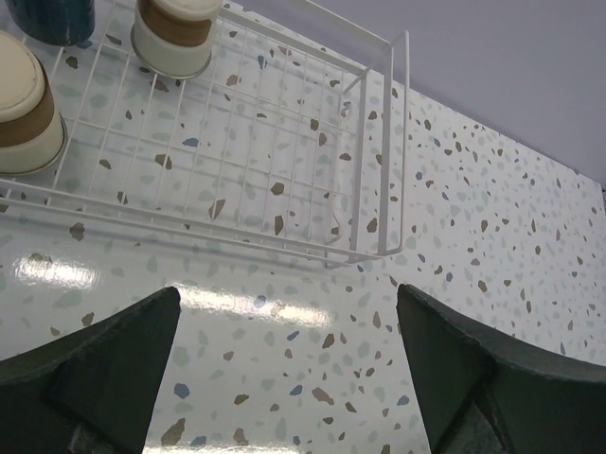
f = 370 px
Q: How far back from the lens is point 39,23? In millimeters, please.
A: Around 298 millimetres.
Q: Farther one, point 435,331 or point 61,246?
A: Point 61,246.
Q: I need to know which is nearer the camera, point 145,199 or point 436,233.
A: Point 145,199.
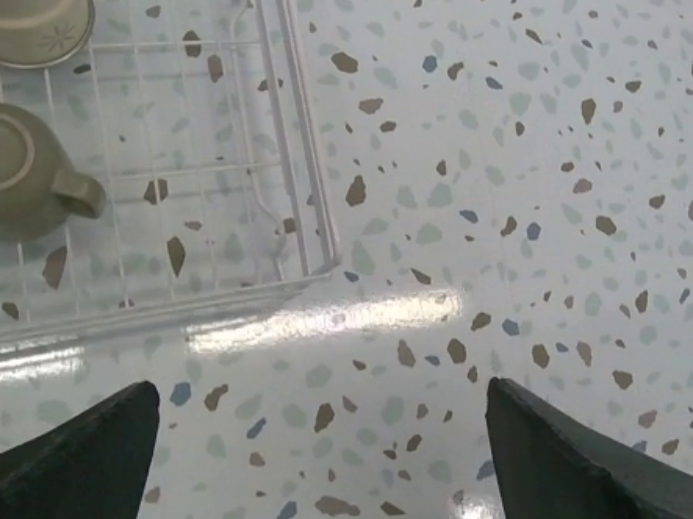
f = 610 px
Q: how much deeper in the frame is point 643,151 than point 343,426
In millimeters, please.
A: Around 123 millimetres.
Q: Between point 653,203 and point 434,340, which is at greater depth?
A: Point 653,203.
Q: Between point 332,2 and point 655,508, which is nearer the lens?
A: Point 655,508.
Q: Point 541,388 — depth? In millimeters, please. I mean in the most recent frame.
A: Around 460 millimetres.
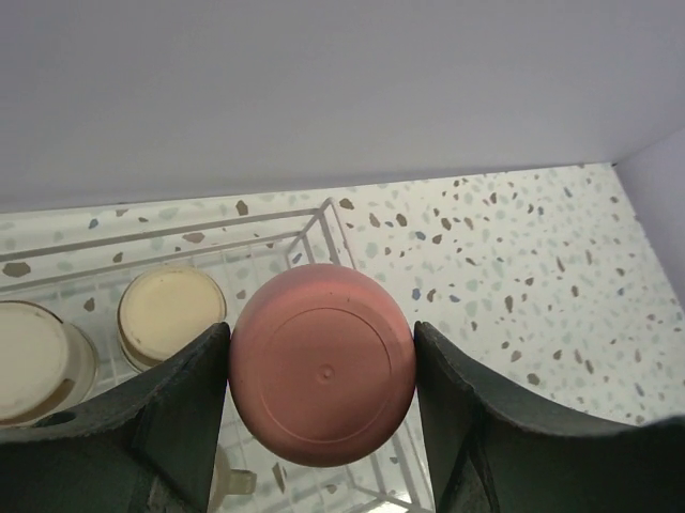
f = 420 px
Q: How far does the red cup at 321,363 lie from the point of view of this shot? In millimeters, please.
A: Around 120 millimetres.
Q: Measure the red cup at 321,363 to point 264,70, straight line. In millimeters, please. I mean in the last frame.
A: Around 255 millimetres.
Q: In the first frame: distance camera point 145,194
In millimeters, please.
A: Around 373 millimetres.
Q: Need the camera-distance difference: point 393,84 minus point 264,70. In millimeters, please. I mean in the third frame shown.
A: Around 63 millimetres.
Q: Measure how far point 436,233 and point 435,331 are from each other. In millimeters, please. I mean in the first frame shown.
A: Around 473 millimetres.
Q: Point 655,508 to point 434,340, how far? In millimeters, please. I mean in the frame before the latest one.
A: Around 376 millimetres.
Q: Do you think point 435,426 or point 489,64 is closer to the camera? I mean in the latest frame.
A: Point 435,426.
